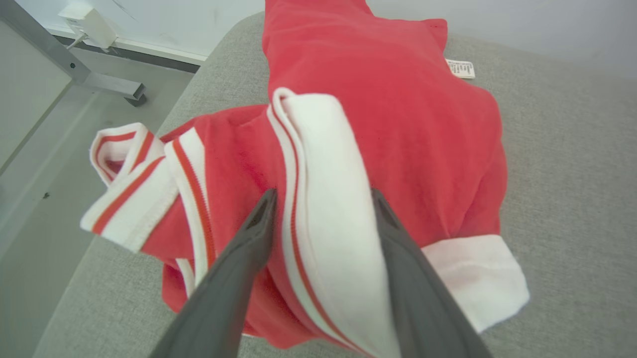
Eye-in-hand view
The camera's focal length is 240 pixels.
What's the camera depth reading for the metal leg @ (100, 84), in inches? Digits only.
23.4
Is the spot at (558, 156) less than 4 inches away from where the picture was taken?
No
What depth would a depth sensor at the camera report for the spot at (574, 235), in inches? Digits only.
5.9
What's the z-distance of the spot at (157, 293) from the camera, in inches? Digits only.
6.0
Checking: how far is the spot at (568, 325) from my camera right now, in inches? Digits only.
5.2
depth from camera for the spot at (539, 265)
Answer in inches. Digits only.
5.7
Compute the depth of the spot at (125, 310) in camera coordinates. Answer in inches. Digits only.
5.9
